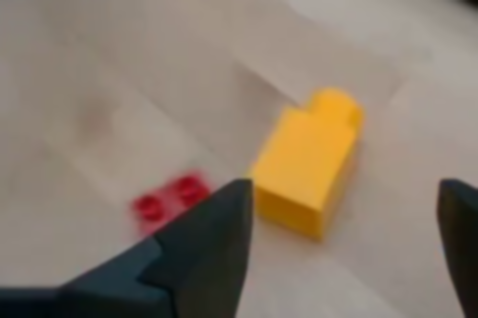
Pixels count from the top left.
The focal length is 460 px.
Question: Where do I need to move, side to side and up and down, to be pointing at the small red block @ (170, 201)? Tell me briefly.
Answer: 63 mm to the left and 39 mm down, then it's aligned.

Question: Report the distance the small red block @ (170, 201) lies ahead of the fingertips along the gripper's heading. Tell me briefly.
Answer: Roughly 62 mm.

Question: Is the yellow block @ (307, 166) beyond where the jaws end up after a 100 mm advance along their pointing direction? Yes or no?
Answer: No.

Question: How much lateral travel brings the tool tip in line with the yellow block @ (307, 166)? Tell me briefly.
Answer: Looks like 9 mm to the left.

